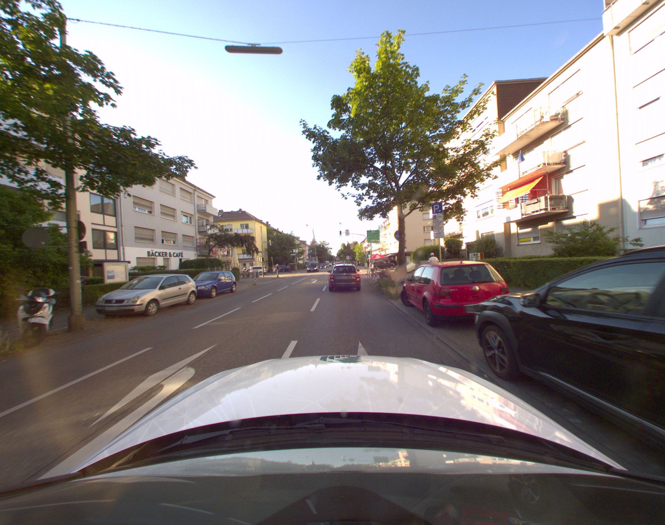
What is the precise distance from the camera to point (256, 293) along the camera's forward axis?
14773mm

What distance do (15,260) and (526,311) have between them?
45.5 ft

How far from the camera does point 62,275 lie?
32.1 feet

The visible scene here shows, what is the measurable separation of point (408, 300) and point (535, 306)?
5624 mm

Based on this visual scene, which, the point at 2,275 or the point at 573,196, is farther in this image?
the point at 573,196

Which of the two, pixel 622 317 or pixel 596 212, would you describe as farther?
pixel 596 212

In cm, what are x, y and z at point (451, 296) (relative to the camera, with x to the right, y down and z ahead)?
(238, 73, 516)

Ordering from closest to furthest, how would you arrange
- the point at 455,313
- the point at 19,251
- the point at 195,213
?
the point at 455,313 → the point at 19,251 → the point at 195,213

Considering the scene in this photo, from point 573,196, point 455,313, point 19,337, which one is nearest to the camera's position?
point 455,313

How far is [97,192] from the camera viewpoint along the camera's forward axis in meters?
7.18

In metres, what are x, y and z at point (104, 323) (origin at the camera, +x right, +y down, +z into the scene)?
(-7.45, 1.97, 7.98)

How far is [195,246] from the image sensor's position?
32112 mm

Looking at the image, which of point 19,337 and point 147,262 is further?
point 147,262

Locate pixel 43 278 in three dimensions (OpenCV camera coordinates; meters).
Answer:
(-10.96, 0.66, 9.29)

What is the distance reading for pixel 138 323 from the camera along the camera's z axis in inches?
305

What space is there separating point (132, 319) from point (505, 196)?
2405 centimetres

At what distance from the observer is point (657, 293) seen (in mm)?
1621

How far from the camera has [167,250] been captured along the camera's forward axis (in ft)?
88.5

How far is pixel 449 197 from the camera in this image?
10540 millimetres

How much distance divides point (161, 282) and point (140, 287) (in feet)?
2.20

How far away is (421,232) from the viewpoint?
5296 centimetres

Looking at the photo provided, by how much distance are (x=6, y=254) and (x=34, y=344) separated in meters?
4.91

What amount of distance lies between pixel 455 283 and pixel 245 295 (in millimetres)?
11798
